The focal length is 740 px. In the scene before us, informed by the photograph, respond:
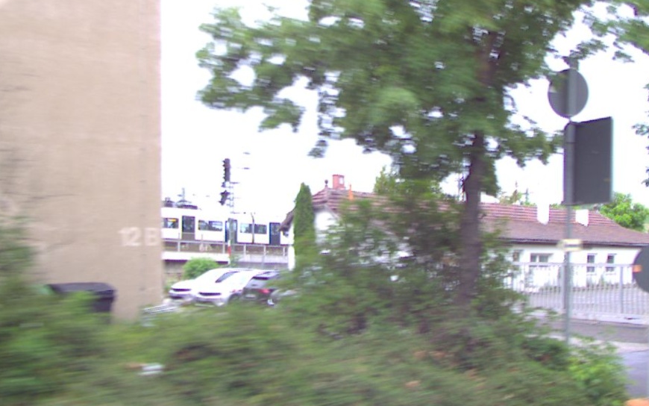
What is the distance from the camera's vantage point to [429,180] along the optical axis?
1153cm

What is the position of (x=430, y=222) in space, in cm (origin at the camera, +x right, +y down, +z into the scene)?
(159, 30, 1132)

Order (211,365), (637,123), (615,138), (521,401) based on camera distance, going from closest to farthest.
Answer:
(211,365) → (521,401) → (615,138) → (637,123)

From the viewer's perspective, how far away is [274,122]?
8677 mm

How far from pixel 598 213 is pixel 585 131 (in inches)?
1766

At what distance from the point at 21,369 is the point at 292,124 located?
5383 mm

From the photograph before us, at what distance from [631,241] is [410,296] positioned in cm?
3585

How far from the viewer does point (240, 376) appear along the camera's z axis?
589cm

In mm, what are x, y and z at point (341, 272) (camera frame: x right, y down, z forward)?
(242, 982, 10760)

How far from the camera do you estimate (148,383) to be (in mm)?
5419

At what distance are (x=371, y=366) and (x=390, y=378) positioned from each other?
29cm

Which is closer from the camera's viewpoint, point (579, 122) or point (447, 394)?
point (447, 394)

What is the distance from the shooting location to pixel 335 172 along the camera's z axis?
36037 millimetres

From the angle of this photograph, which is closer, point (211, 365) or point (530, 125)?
point (211, 365)

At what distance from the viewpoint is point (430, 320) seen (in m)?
8.80

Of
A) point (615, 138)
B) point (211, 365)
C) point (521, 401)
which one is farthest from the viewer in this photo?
point (615, 138)

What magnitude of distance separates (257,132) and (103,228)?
8764mm

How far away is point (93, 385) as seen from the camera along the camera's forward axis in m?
5.18

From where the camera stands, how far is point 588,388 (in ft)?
26.8

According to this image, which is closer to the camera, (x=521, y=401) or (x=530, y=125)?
(x=521, y=401)

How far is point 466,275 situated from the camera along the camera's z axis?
9249 mm

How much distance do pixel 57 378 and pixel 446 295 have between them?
635 cm

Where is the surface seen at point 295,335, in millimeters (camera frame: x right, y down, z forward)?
(-310, 1368, 7836)
